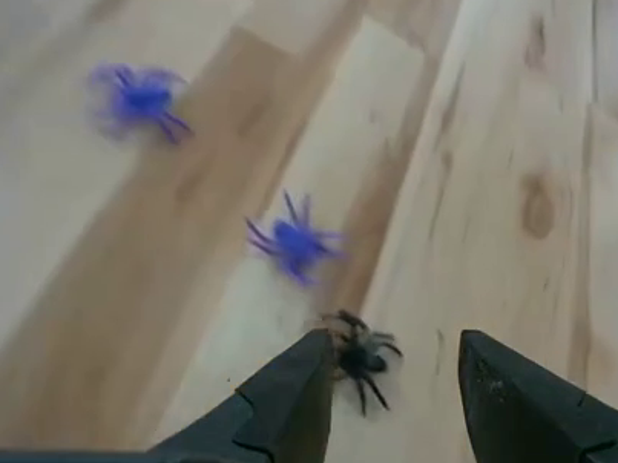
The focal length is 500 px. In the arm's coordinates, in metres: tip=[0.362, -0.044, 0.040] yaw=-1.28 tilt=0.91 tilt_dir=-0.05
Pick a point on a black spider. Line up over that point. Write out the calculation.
Black spider: at (359, 354)
Going straight down, the gripper lands at: (322, 406)
Error right in the image ≈ 0.011 m
Error up in the image ≈ 0.017 m
Image right, in the arm's axes = (cos(yaw), sin(yaw)) = (cos(-1.28), sin(-1.28)) = (0.287, -0.958)
Image up, in the arm's axes = (-sin(yaw), cos(yaw)) = (0.958, 0.287)
Move = error right * image right + error up * image up = 0.011 * (0.287, -0.958) + 0.017 * (0.958, 0.287) = (0.019, -0.006) m
Goal = tip + move = (0.362, -0.044) + (0.019, -0.006) = (0.381, -0.050) m
Length of the move = sqrt(0.019^2 + (-0.006)^2) = 0.01992 m
Lined up already (within 0.02 m)? 0.01992 < 0.02, so yes
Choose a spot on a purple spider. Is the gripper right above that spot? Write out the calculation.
Purple spider: at (295, 241)
Going straight down, the gripper lands at: (322, 406)
Error right in the image ≈ -0.013 m
Error up in the image ≈ 0.054 m
Image right, in the arm's axes = (cos(yaw), sin(yaw)) = (cos(-1.28), sin(-1.28)) = (0.287, -0.958)
Image up, in the arm's axes = (-sin(yaw), cos(yaw)) = (0.958, 0.287)
Move = error right * image right + error up * image up = -0.013 * (0.287, -0.958) + 0.054 * (0.958, 0.287) = (0.048, 0.028) m
Goal = tip + move = (0.362, -0.044) + (0.048, 0.028) = (0.410, -0.016) m
Length of the move = sqrt(0.048^2 + 0.028^2) = 0.056 m
Lined up (within 0.02 m)? 0.056 >= 0.02, so no
